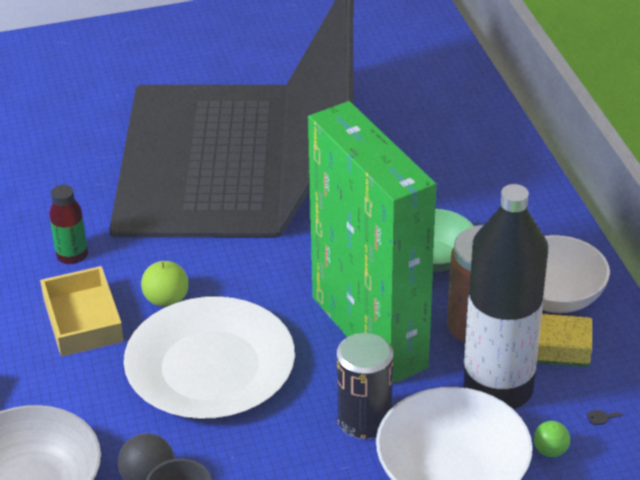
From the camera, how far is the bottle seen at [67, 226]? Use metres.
2.09

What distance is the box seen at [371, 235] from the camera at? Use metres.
1.84

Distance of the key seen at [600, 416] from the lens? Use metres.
1.90

